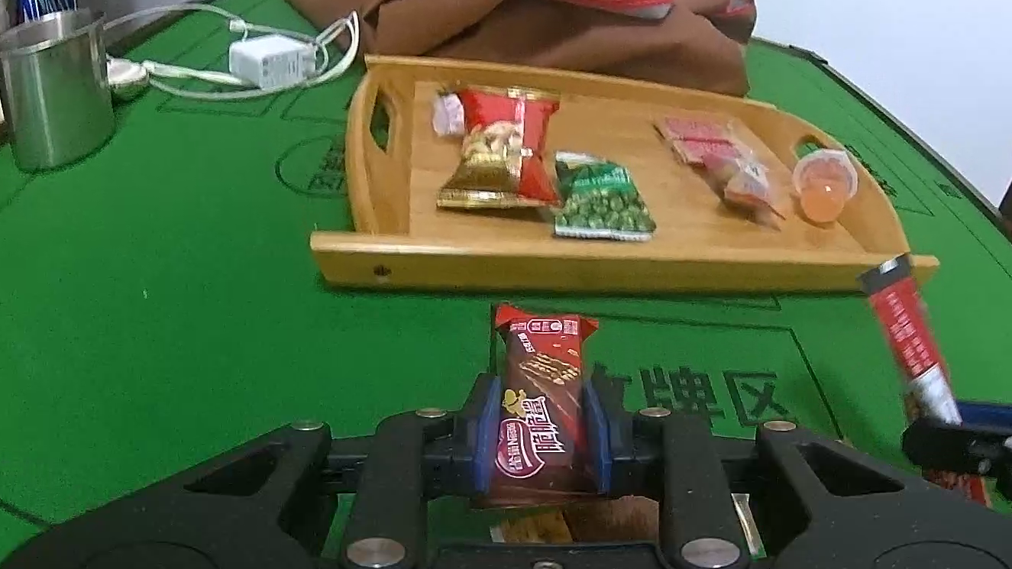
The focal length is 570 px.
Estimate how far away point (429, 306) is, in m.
0.249
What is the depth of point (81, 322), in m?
0.191
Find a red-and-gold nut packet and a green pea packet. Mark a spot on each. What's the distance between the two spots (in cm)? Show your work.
Red-and-gold nut packet: pixel (501, 150), depth ≈ 29.1 cm
Green pea packet: pixel (602, 200), depth ≈ 28.8 cm
Gap across the image ≈ 5.8 cm
Depth gap = 29.1 − 28.8 = 0.3 cm
Distance = √(gap across the image² + depth gap²) = √(5.8² + 0.3²) = 5.8 cm
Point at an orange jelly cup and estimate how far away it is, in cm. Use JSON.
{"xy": [826, 185], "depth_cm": 35.5}
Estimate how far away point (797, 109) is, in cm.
62.2
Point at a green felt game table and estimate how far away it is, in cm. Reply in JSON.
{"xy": [169, 303], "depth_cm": 21.5}
